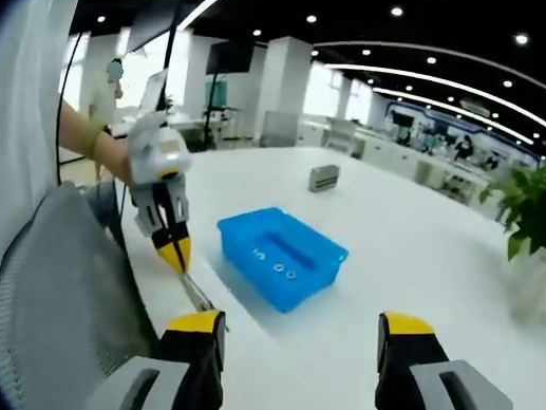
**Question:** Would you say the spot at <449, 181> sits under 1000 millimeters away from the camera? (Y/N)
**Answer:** N

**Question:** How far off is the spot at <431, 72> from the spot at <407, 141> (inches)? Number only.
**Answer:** 75.4

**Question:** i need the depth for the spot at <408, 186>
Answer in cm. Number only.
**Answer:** 87.2

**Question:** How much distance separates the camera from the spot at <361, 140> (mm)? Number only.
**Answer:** 2830

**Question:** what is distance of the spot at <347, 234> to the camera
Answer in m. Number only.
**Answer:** 0.444

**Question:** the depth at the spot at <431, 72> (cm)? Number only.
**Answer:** 321.8

